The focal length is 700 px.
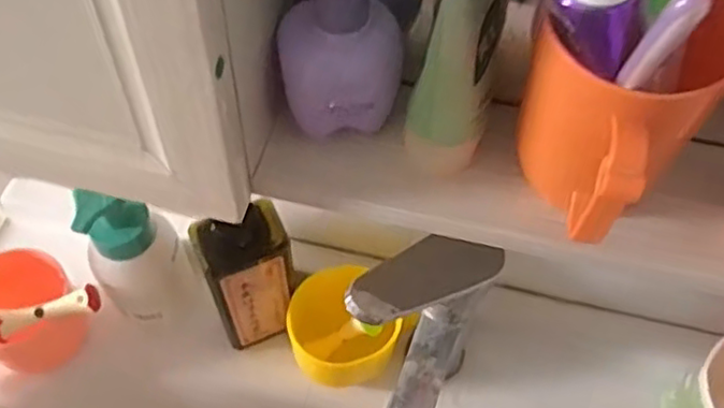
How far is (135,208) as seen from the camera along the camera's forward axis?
1.609ft

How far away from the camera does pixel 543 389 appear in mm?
630

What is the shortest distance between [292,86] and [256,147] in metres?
0.039

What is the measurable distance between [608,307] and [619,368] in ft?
0.206

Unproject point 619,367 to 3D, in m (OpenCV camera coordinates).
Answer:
(0.222, 0.141, 0.606)

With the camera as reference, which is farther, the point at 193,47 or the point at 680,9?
the point at 193,47

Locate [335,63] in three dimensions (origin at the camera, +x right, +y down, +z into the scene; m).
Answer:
(-0.013, -0.068, 0.339)

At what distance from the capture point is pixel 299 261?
0.516 m

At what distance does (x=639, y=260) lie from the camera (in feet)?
1.832

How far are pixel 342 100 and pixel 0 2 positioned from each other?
0.536ft

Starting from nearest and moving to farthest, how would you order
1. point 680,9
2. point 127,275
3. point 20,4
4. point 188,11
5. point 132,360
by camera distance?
point 680,9 → point 188,11 → point 20,4 → point 127,275 → point 132,360

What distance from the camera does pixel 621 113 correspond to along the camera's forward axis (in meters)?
0.280

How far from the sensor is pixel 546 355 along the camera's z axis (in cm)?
62.0

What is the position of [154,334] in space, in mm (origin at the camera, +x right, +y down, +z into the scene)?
(-178, 112, 602)

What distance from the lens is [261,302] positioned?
1.810 ft

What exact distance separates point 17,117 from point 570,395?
49.8 cm

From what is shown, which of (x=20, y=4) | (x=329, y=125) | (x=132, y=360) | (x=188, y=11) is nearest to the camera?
(x=188, y=11)

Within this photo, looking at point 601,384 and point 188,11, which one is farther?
point 601,384

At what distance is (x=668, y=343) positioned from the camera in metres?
0.580

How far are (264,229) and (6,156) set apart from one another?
0.534ft

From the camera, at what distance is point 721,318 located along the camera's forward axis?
549 mm

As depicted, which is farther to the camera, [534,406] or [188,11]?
[534,406]

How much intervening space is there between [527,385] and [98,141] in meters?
0.442
